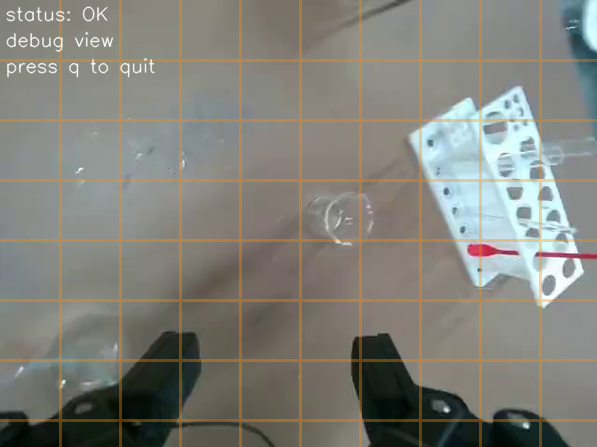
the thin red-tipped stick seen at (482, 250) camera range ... 454 millimetres
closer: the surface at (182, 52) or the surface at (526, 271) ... The surface at (182, 52)
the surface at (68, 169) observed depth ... 307 millimetres
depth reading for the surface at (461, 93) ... 443 millimetres
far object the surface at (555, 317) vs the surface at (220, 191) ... The surface at (555, 317)
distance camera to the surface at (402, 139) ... 419 millimetres
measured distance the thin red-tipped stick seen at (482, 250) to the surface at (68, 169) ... 460 millimetres
